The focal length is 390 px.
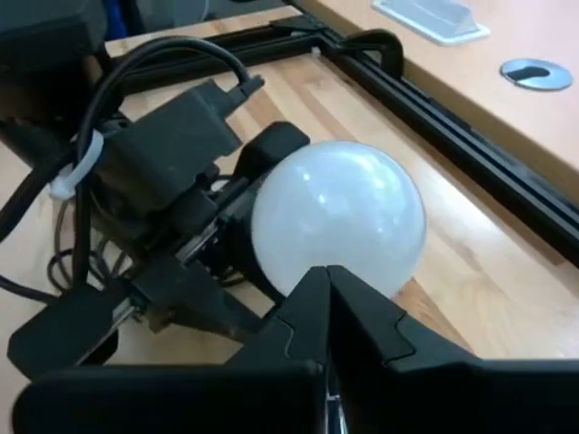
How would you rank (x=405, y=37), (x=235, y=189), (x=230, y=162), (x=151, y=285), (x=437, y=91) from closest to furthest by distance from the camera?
(x=151, y=285)
(x=235, y=189)
(x=230, y=162)
(x=437, y=91)
(x=405, y=37)

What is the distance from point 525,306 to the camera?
0.802ft

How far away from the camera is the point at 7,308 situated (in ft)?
0.879

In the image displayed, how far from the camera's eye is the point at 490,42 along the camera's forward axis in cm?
49.8

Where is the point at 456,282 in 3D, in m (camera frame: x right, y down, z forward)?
(0.112, 0.044, 0.260)

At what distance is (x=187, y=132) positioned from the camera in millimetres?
163

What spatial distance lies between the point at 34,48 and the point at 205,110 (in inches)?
2.48

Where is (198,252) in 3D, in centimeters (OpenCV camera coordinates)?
(-4.5, 1.8, 19.7)

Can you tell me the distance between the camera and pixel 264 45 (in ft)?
1.665

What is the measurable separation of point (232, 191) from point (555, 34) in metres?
0.534

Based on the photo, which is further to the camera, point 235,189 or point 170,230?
point 235,189

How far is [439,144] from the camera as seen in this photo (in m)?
0.358

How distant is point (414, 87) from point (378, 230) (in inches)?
15.26

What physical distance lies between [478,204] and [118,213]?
0.861ft

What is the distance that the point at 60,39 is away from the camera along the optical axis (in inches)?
5.64

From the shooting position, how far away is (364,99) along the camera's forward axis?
1.422 feet

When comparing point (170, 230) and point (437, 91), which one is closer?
point (170, 230)
